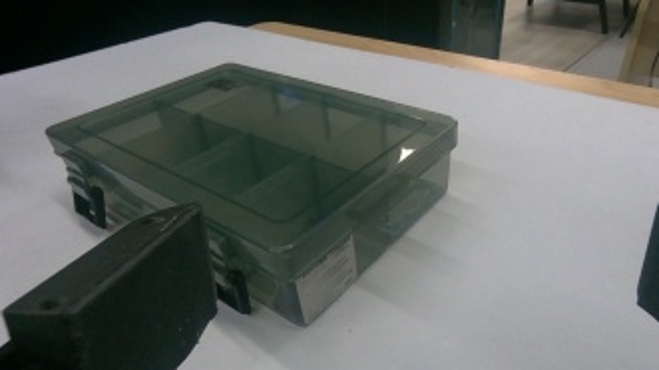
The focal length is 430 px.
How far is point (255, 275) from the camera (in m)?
0.18
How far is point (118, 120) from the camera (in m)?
0.25
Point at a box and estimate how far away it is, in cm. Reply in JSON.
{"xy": [249, 170], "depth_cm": 20.9}
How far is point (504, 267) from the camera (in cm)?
21.1
